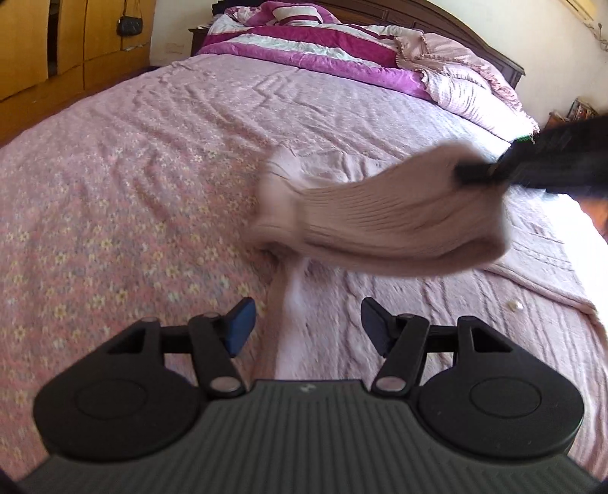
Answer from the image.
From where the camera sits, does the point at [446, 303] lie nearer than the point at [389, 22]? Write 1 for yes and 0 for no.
1
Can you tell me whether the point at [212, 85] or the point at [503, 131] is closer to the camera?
the point at [212, 85]
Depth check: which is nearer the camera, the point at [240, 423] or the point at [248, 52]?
the point at [240, 423]
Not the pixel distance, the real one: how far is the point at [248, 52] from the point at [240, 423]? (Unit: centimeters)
131.7 centimeters
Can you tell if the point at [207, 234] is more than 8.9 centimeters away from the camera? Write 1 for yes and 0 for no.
1
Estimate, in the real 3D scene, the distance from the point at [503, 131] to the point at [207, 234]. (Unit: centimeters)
144.7 centimeters
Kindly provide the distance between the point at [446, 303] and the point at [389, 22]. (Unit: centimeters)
204.3 centimeters
